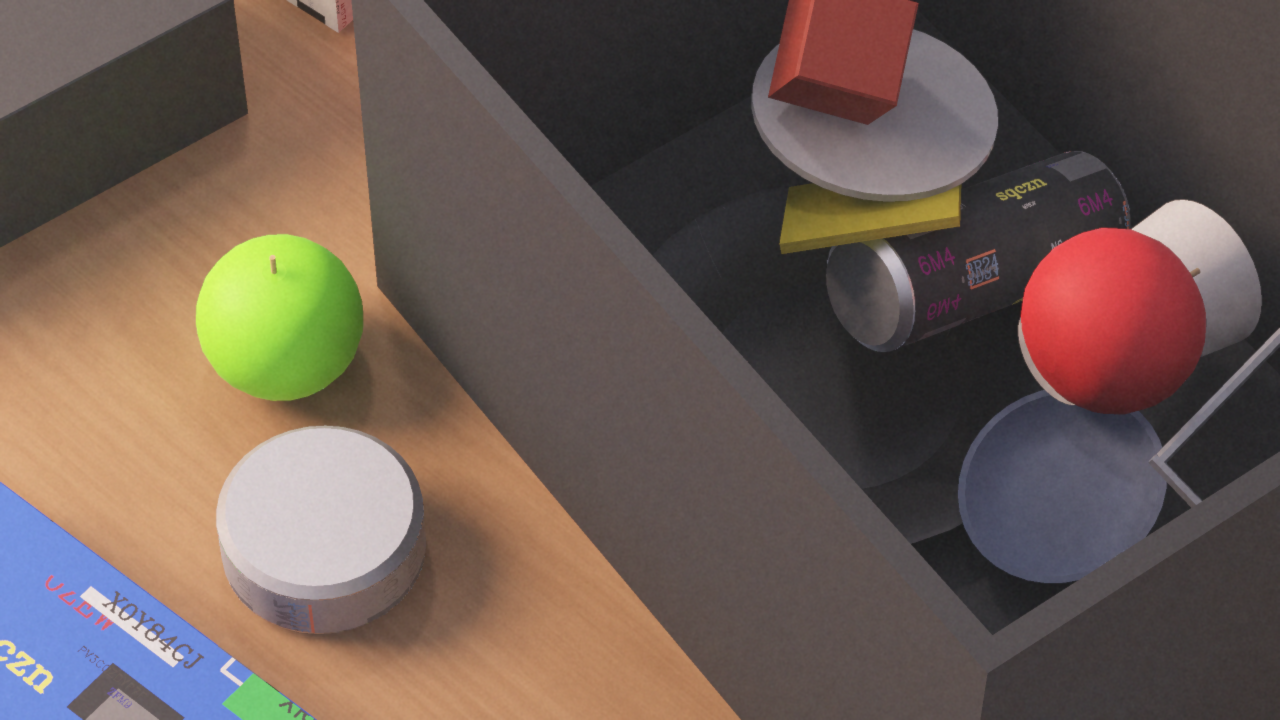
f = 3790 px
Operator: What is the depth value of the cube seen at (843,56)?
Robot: 1.5 m
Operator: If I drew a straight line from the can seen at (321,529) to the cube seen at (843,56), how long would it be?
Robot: 0.3 m
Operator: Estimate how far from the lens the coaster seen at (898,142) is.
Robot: 1.6 m
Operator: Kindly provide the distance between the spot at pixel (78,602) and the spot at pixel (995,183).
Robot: 0.4 m
